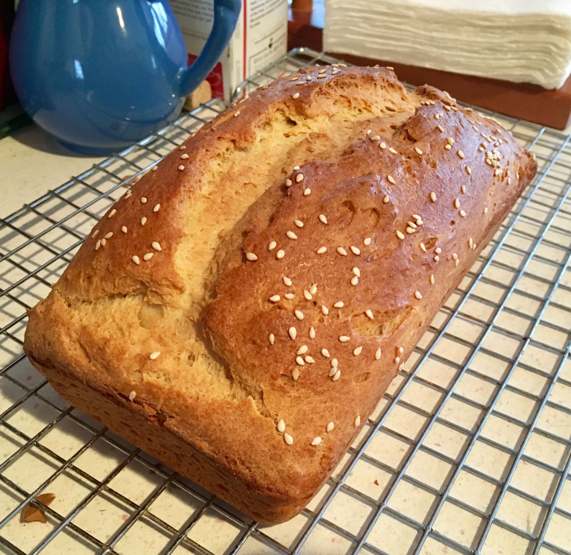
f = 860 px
Can you tell whether the baked bread loaf at (277, 276) is broader than 0.08 m?
Answer: yes
i need the depth for the baked bread loaf at (277, 276)
Give it in meters. Just the number.
Answer: 0.330
